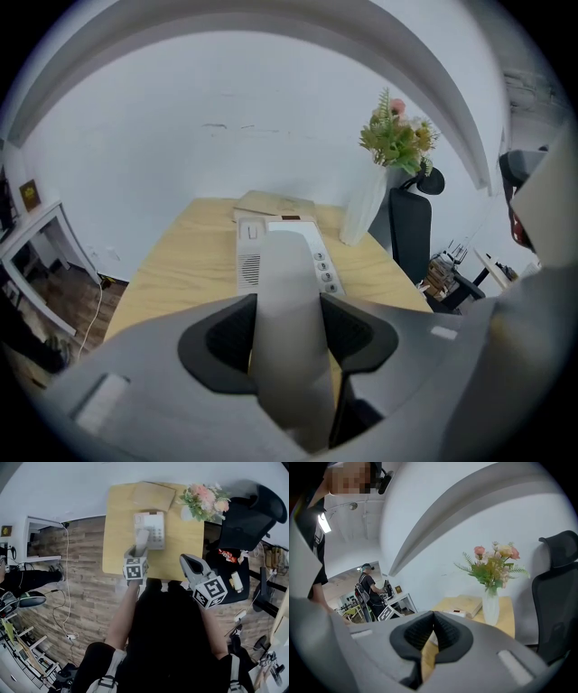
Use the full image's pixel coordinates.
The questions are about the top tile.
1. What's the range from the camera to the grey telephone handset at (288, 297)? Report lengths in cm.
Approximately 9.4 centimeters.
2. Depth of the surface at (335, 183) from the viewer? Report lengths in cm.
Approximately 52.1 centimeters.
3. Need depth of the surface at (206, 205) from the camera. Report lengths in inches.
Approximately 16.2 inches.
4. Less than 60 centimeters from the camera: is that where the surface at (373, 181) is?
Yes.
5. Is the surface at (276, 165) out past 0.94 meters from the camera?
No.
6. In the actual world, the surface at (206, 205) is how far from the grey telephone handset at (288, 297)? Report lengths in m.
Approximately 0.440 meters.
